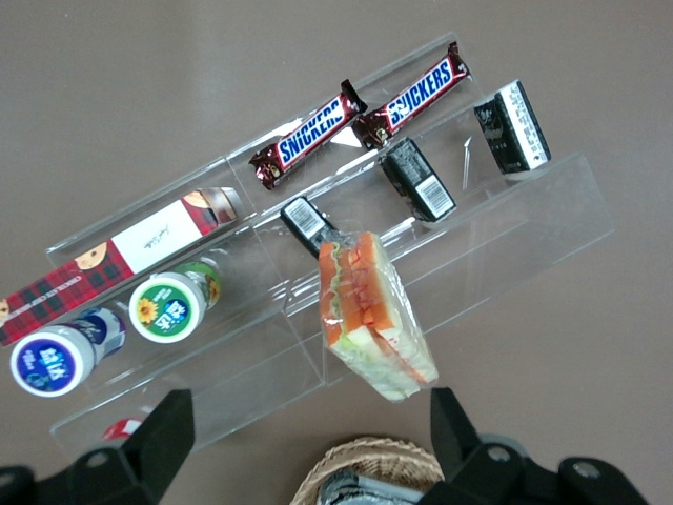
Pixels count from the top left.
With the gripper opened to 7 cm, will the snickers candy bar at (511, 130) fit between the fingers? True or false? True.
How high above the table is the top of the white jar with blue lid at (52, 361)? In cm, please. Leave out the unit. 17.1
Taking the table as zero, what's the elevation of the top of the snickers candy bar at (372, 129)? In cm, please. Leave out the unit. 4.9
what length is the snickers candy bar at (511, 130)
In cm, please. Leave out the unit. 7.1
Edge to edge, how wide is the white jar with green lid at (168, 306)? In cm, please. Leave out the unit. 5.3
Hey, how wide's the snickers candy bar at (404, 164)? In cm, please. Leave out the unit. 3.6
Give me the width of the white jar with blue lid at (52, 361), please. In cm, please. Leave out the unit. 4.9
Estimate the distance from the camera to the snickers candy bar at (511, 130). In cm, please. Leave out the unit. 34.3
